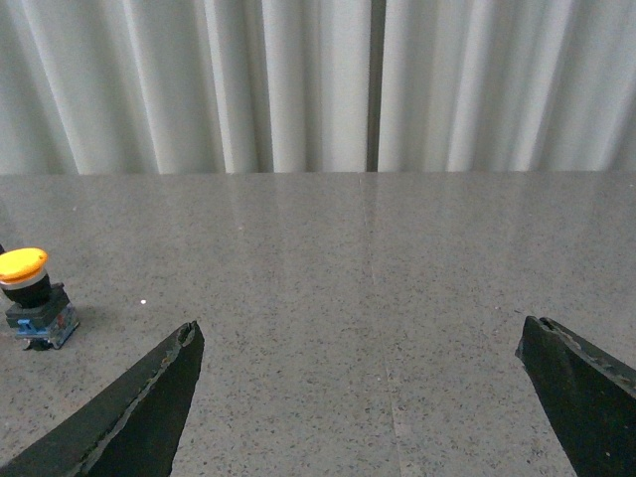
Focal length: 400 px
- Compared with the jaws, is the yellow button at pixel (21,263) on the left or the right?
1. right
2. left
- 2
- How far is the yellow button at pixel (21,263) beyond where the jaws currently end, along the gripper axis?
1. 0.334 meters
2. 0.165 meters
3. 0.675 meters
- 2
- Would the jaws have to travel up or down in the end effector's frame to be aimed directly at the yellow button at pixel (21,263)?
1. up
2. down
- 2
